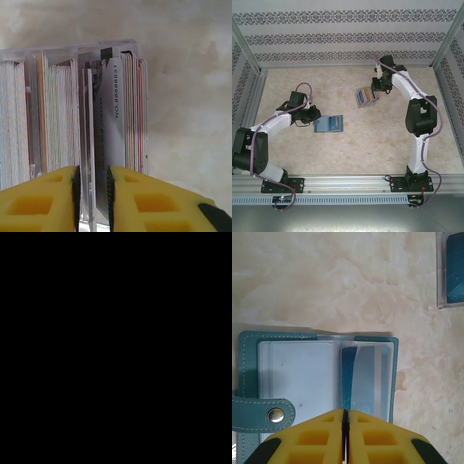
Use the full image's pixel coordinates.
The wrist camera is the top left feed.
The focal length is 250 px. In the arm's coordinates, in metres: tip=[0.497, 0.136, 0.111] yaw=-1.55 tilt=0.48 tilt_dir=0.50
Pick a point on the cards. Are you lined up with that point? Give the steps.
Cards: at (58, 120)
Going straight down, the gripper lands at: (107, 155)
Gap right in the picture ~ -0.026 m
Gap up in the picture ~ 0.017 m
Picture right, in the arm's axes = (cos(yaw), sin(yaw)) = (cos(-1.55), sin(-1.55)) = (0.021, -1.000)
Picture up, in the arm's axes = (-sin(yaw), cos(yaw)) = (1.000, 0.021)
Move = gap right * picture right + gap up * picture up = -0.026 * (0.021, -1.000) + 0.017 * (1.000, 0.021) = (0.016, 0.026) m
Goal = tip + move = (0.497, 0.136) + (0.016, 0.026) = (0.513, 0.162) m
Length of the move = sqrt(0.016**2 + 0.026**2) = 0.031 m
Lined up (within 0.02 m)? 0.031 >= 0.02, so no
